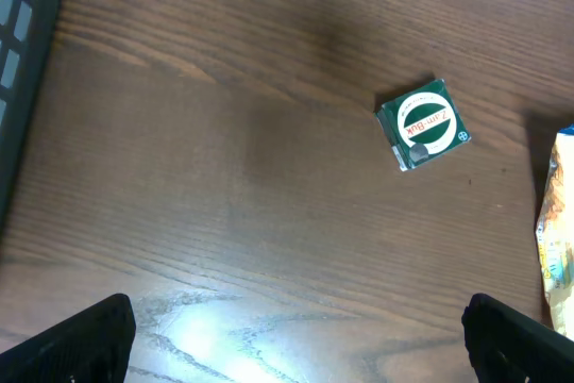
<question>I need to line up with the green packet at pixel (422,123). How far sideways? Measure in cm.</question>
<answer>Right: 11.2 centimeters</answer>
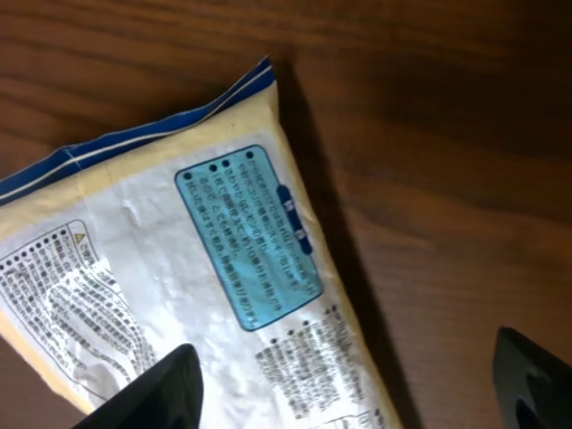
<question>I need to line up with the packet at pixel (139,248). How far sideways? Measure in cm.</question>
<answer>Left: 6.4 centimeters</answer>
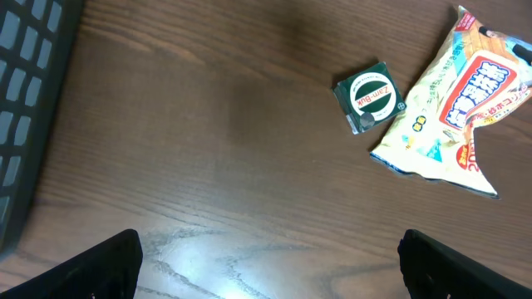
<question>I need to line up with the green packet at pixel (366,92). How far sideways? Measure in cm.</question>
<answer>Right: 11.2 centimeters</answer>
